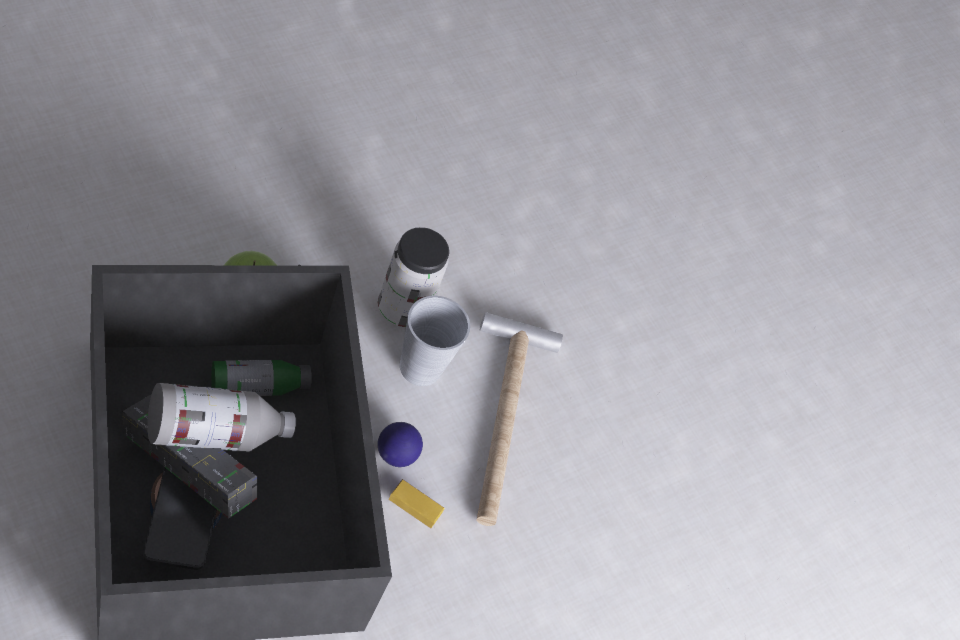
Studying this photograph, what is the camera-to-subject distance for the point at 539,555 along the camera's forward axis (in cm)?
172.4

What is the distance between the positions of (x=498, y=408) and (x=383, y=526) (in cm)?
34.3

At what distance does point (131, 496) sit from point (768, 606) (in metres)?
0.805

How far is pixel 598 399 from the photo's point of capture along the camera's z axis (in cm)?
187.0

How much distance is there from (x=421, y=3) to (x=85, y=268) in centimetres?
72.5

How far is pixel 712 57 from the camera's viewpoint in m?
2.287

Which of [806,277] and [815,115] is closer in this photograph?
[806,277]

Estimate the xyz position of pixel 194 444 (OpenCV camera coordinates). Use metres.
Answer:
(-0.324, 0.141, 1.571)

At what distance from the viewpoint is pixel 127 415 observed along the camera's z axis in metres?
1.614

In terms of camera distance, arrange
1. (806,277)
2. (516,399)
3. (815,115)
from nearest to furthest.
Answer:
(516,399), (806,277), (815,115)

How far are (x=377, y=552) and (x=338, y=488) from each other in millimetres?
219

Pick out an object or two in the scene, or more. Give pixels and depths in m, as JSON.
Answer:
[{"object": "block", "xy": [416, 503], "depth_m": 1.699}, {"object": "ball", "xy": [400, 444], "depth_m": 1.698}]

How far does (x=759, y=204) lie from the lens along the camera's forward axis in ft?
7.007

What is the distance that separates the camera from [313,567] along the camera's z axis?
1.639 m

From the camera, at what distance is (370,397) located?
5.856 ft

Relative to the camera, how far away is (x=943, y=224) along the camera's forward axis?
2211mm

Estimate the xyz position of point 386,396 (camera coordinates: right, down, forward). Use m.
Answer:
(-0.121, 0.099, 1.792)
